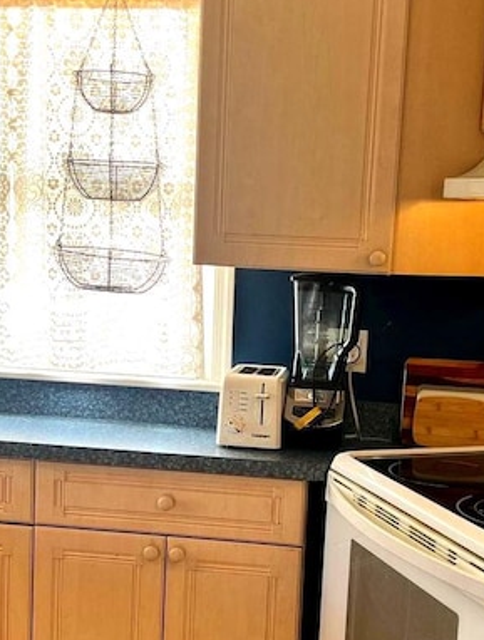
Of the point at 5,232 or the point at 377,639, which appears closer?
the point at 377,639

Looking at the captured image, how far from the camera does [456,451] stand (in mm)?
2637

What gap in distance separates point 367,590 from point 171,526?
0.64 m

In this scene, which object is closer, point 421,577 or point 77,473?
point 421,577

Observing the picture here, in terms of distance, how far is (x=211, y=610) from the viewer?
2793 mm

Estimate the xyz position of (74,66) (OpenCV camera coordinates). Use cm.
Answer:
(-47, -71, 315)

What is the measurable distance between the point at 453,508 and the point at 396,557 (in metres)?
0.16

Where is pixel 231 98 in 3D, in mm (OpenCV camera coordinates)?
(-25, -555, 2795)

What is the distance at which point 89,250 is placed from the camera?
10.4ft

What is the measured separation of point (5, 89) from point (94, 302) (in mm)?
654

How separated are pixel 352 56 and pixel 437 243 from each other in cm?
51

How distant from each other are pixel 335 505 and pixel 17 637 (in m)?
1.01

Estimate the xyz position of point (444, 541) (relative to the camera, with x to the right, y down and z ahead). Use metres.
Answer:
(0.38, 0.41, 2.01)

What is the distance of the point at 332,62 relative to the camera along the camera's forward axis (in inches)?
108

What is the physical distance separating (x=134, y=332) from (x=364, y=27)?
1.08m

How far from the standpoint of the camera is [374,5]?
272cm

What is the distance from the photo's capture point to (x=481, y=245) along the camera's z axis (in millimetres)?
2775

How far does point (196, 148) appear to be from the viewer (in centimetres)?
284

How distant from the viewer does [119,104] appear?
3115 millimetres

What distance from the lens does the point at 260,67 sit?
9.11 feet
